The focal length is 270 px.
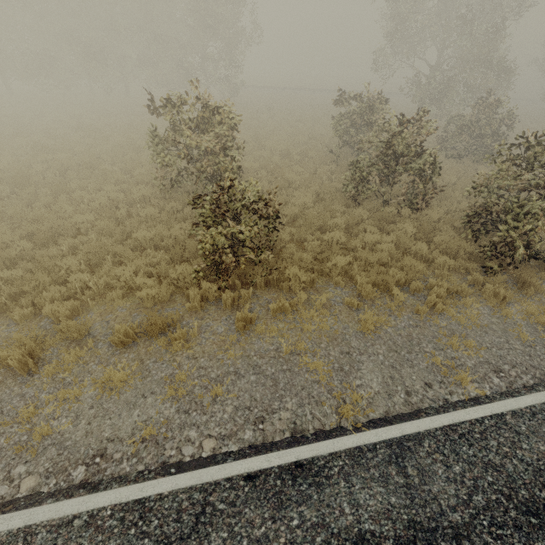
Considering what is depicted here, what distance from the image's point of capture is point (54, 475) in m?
3.71

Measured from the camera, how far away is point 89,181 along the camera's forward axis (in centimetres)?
1079

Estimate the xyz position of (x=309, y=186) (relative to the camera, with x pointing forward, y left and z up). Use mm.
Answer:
(11992, -1630, 3804)

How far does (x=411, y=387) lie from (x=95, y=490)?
507 cm

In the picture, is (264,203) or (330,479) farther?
(264,203)

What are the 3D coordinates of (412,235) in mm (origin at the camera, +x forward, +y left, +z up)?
(8742, -4494, 1188)

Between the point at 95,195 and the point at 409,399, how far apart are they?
460 inches

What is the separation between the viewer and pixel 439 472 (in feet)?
12.4

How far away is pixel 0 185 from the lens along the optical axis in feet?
33.1

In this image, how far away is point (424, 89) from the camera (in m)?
24.1

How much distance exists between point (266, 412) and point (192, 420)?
1.20 meters

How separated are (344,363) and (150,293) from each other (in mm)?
4420

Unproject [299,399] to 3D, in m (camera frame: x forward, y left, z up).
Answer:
(4.69, -0.46, -2.19)

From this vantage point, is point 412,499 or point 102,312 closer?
point 412,499

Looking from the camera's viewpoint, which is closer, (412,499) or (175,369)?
(412,499)

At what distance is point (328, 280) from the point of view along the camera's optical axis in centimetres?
739

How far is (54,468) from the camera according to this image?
3764mm

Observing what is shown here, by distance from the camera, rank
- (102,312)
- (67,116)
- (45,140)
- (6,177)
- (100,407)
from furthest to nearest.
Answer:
(67,116)
(45,140)
(6,177)
(102,312)
(100,407)

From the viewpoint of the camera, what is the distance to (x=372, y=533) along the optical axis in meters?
3.25

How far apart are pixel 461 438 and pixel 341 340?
7.86 feet

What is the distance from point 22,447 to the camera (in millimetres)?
3957

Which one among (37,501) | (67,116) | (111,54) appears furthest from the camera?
(111,54)

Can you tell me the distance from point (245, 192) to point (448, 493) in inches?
246
